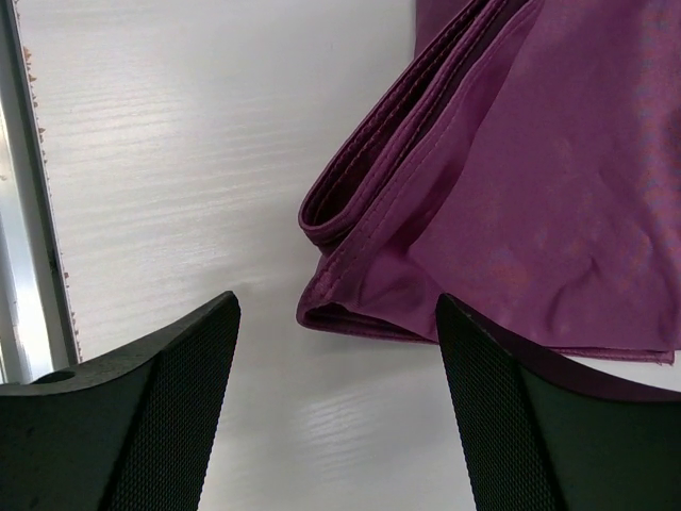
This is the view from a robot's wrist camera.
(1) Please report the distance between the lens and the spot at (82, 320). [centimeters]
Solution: approximately 17.0 centimeters
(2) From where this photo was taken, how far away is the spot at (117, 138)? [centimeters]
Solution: approximately 17.4 centimeters
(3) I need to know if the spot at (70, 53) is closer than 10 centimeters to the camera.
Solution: no
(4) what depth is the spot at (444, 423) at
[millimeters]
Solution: approximately 192 millimeters
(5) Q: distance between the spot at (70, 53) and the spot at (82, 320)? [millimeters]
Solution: approximately 111 millimeters
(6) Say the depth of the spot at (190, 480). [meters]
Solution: approximately 0.106 meters
